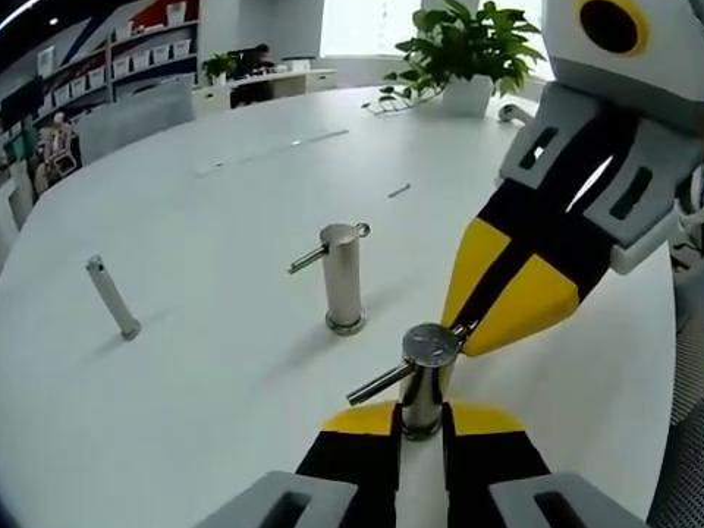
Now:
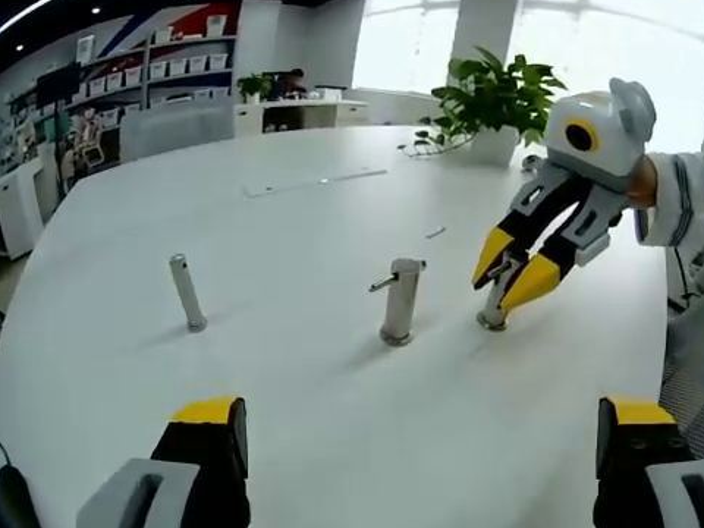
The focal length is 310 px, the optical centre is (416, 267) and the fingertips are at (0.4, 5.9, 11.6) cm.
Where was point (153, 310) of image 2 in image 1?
[94, 321]
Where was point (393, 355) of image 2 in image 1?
[340, 346]
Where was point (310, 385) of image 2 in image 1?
[239, 393]
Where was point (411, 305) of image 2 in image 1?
[355, 282]
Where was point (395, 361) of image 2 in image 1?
[340, 353]
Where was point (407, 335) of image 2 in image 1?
[357, 319]
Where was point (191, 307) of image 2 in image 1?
[118, 312]
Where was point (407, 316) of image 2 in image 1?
[353, 296]
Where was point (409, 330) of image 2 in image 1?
[360, 314]
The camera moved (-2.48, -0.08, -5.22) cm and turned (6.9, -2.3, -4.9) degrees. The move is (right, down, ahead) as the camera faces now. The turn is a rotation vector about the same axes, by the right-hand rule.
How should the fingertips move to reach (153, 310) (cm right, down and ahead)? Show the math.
Same point in image 1: (94, 321)
Lens distortion: too large to triangulate
Depth by eye ≈ 20.1 cm
Right of the camera ≈ -23.7 cm
Down from the camera ≈ 3.9 cm
Offset = (right, down, depth) − fingertips = (-23.7, 3.9, 20.1) − (0.4, 5.9, 11.6) = (-24.1, -2.0, 8.5) cm
Between the fingers? no
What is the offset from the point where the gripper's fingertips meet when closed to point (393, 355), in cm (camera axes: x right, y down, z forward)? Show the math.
Same point in image 1: (340, 346)
Lens distortion: small
Without the rotation = (340, 346) rotated by (-6.9, 2.3, 4.9) degrees = (342, 380)
Parallax in x = 342 − 393 = -51 px
Pixels from centre = 342 − 416 = -74 px
Depth = (focal length × move right − pixels from centre × move ahead) ÷ parallax = (310 × (-2.48) − (-74) × (-5.22)) ÷ (-51) = (-768.8 − 386.28) ÷ (-51) = -1155.08 ÷ (-51) = 22.6 cm
Right of the camera ≈ -1.7 cm
Down from the camera ≈ 6.7 cm
Offset = (right, down, depth) − fingertips = (-1.7, 6.7, 22.6) − (0.4, 5.9, 11.6) = (-2.1, 0.8, 11.0) cm
Between the fingers? no
